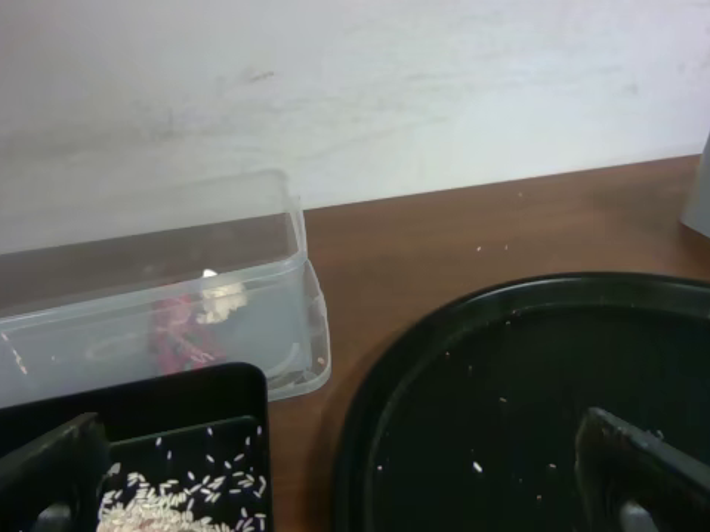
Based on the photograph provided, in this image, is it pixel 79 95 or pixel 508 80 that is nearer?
pixel 79 95

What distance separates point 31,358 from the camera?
28.9 cm

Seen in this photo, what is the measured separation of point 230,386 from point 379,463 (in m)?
0.109

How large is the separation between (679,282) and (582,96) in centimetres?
31.3

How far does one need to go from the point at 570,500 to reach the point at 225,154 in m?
0.495

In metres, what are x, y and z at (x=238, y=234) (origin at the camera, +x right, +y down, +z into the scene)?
(-0.122, -0.033, 0.501)

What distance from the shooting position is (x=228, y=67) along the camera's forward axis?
529mm

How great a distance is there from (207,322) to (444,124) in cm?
41.1

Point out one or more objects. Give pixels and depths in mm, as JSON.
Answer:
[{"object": "tub", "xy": [93, 319], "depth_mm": 282}]

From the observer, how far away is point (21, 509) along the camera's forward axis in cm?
6.9

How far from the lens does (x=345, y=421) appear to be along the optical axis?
0.301 meters

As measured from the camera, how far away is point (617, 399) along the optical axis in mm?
308

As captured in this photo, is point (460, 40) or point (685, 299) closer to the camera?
point (685, 299)

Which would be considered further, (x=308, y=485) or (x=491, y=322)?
(x=491, y=322)

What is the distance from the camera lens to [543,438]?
0.288m

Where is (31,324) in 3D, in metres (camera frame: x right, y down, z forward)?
(-0.189, 0.034, 0.275)

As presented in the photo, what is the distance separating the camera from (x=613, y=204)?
0.551 m

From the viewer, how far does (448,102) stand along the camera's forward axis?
0.580 meters
